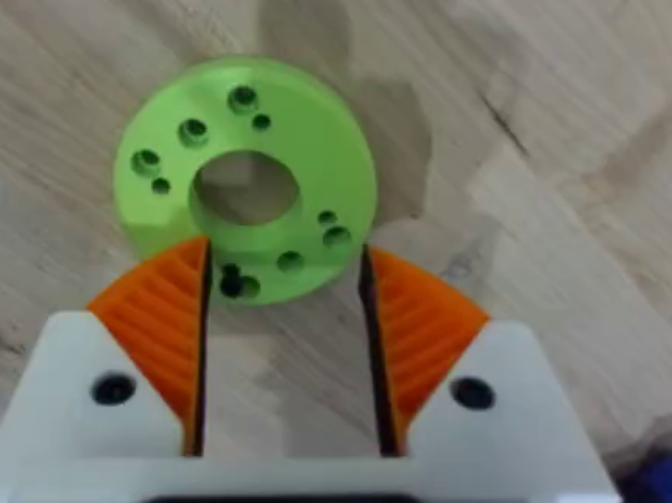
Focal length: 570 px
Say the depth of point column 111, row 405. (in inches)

5.3 inches.

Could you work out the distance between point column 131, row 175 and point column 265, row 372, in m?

0.113 meters.

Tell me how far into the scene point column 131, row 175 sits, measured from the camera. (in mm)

179 millimeters.

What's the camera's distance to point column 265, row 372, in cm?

25.3 centimeters.

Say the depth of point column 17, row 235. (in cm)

20.8 centimeters.

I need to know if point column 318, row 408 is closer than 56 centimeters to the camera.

Yes.

